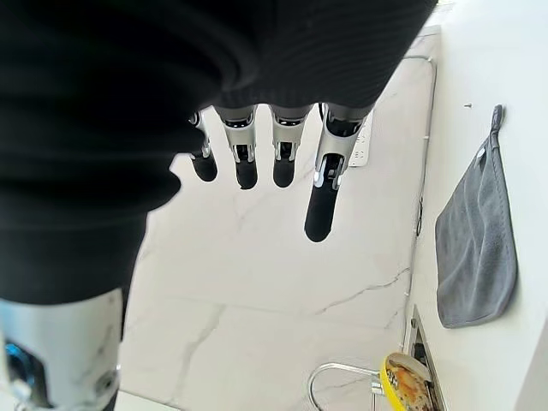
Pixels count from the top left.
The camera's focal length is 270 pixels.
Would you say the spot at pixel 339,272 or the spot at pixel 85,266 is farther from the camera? the spot at pixel 339,272
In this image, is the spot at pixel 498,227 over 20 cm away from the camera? yes
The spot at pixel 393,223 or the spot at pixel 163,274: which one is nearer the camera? the spot at pixel 393,223
